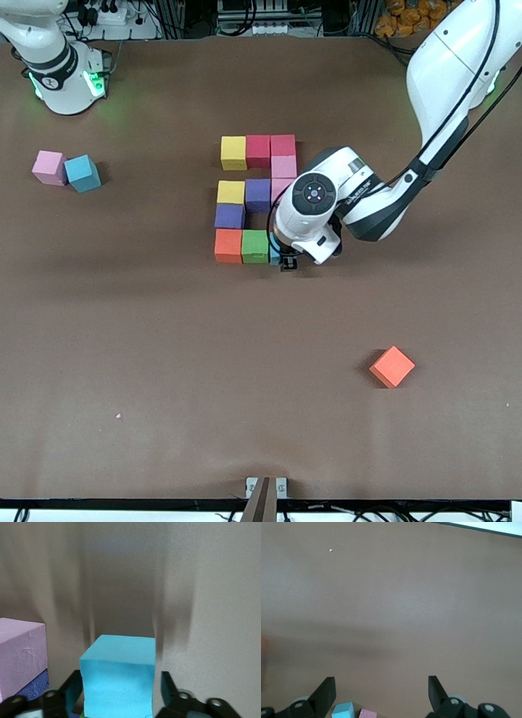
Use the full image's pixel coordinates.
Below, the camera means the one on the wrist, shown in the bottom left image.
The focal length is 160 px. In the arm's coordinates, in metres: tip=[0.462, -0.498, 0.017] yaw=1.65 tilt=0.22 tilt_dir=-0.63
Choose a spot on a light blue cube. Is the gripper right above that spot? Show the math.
Light blue cube: at (118, 675)
Spot straight below the gripper: (121, 681)
Gap right in the image ≈ 0.005 m
Gap up in the image ≈ 0.031 m
Image right, in the arm's axes = (cos(yaw), sin(yaw)) = (cos(1.65), sin(1.65)) = (-0.079, 0.997)
Image up, in the arm's axes = (-sin(yaw), cos(yaw)) = (-0.997, -0.079)
Move = gap right × image right + gap up × image up = 0.005 × (-0.079, 0.997) + 0.031 × (-0.997, -0.079) = (-0.031, 0.003) m
New position = tip + move = (0.462, -0.498) + (-0.031, 0.003) = (0.431, -0.495) m
Distance to move = √((-0.031)² + 0.003²) = 0.031 m
Lined up (within 0.02 m)? 0.031 ≥ 0.02, so no
